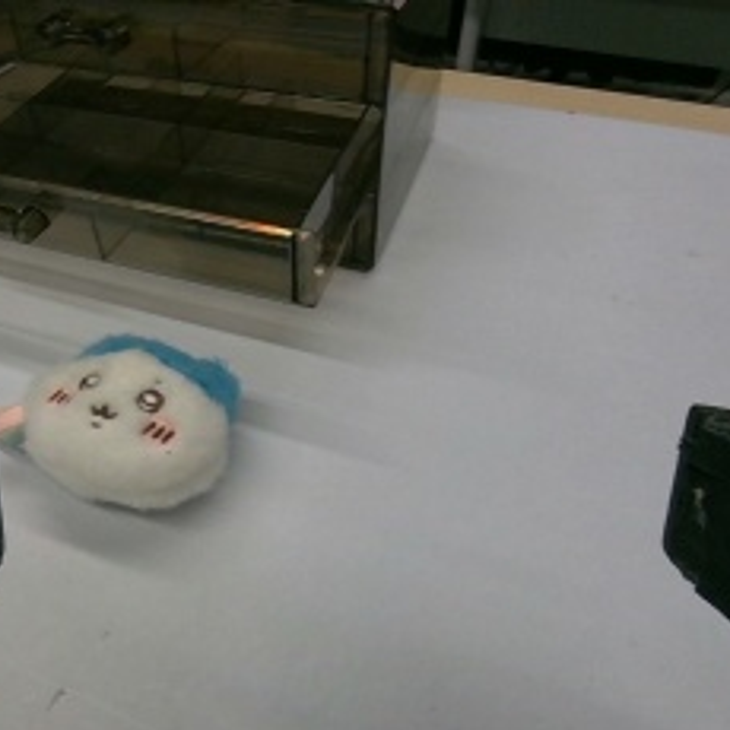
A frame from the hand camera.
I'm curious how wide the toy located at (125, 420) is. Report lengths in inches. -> 1.7
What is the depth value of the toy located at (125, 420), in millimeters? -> 191
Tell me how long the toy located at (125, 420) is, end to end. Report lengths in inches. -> 2.4
